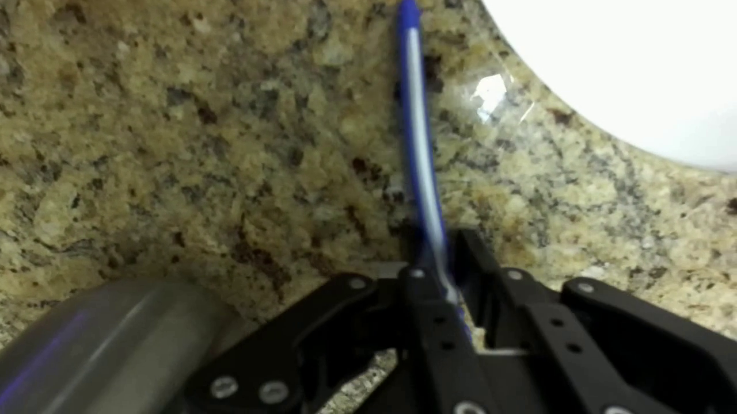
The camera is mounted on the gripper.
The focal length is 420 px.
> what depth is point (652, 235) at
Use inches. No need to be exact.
6 inches
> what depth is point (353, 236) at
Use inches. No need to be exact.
7 inches
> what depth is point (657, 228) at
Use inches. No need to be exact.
6 inches
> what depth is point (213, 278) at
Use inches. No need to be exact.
7 inches
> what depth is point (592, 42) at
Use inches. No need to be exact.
5 inches
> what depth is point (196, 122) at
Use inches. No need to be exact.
6 inches
